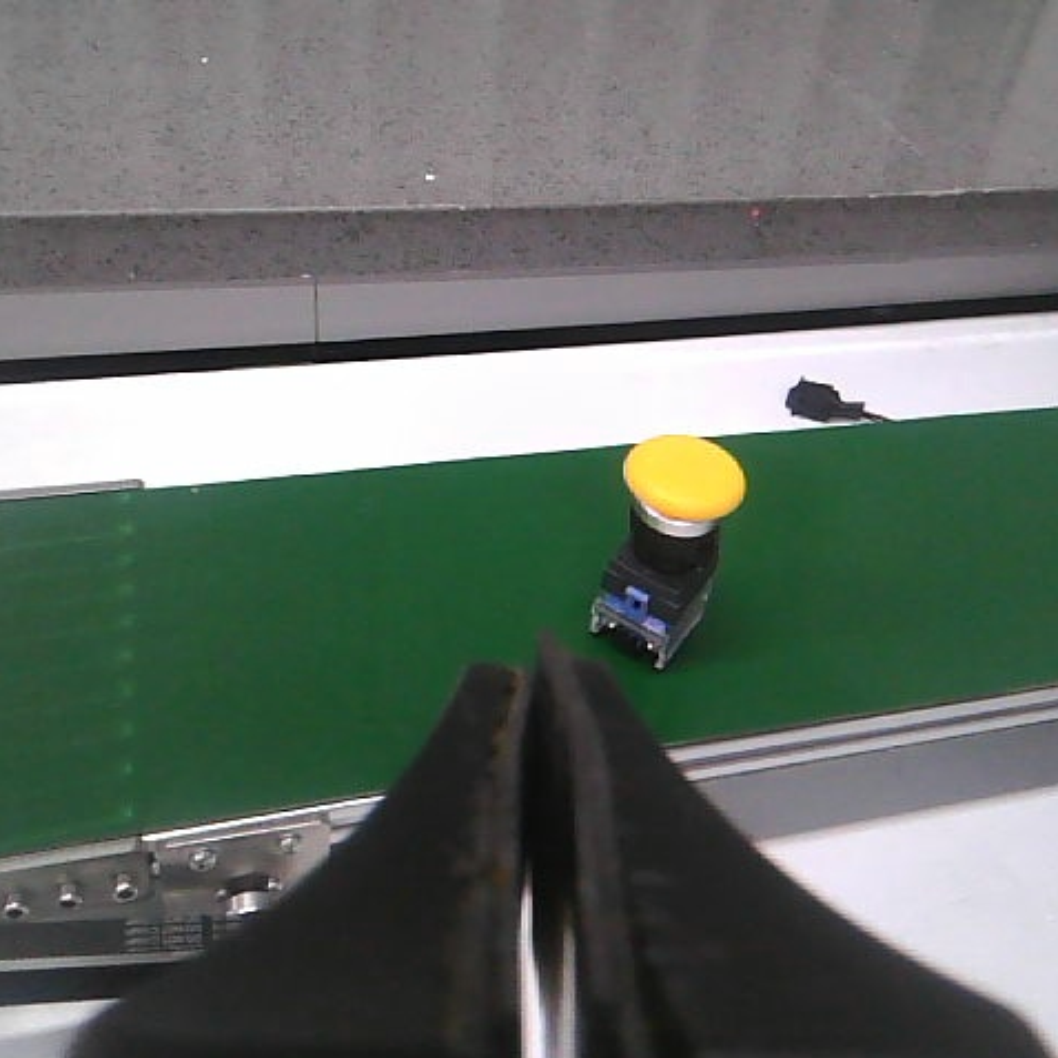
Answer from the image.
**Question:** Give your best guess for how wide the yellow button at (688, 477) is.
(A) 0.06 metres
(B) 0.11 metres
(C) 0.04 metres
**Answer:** (C) 0.04 metres

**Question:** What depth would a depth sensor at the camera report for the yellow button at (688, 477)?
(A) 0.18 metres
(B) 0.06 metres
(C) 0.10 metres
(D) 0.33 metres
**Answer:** (D) 0.33 metres

